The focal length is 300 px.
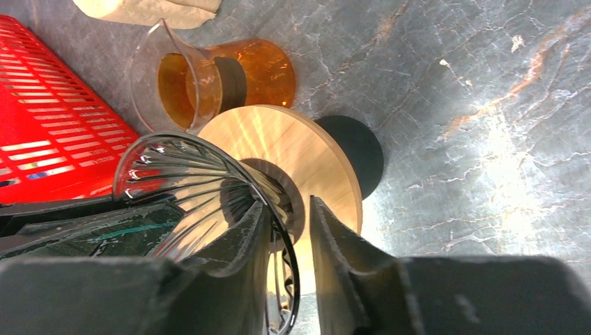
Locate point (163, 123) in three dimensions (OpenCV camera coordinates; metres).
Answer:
(-0.108, -0.037, 0.247)

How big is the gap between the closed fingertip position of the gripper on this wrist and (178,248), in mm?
74

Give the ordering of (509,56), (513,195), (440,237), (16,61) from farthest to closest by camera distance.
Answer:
1. (16,61)
2. (440,237)
3. (513,195)
4. (509,56)

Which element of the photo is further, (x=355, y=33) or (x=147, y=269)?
(x=355, y=33)

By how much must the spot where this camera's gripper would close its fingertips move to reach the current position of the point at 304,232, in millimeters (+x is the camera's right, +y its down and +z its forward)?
(8, 19, 21)

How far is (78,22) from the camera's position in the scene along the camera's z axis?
43.9 centimetres

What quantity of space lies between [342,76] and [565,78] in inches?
6.44

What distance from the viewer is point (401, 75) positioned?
0.257 metres

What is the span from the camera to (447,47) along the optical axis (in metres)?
0.236

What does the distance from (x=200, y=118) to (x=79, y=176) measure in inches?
7.96

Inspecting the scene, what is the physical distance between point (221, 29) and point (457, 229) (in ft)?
1.026

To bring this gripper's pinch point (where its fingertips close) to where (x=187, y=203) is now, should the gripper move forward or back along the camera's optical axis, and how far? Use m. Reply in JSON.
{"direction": "forward", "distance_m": 0.026}

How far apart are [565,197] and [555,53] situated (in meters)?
0.107

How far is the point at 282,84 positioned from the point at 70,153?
0.839 feet

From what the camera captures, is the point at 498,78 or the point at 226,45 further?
the point at 226,45

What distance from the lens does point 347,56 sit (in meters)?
0.274

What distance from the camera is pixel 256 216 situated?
0.113 m

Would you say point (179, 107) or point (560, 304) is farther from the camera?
point (179, 107)

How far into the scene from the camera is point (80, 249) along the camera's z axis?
0.138 m

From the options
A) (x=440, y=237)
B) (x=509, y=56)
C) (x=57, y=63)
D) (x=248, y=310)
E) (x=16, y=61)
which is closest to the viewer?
(x=248, y=310)

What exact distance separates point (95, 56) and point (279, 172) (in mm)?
430

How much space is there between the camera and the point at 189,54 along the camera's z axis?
7.91 inches

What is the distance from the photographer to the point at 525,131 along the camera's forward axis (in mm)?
227

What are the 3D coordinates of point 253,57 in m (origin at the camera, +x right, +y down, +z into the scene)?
(-0.035, -0.094, 0.254)

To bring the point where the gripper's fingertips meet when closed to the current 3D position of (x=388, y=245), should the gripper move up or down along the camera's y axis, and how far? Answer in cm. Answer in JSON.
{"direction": "down", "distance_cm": 6.1}

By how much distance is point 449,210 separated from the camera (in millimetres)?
268

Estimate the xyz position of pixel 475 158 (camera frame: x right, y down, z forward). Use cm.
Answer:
(15.0, -0.8, 24.8)
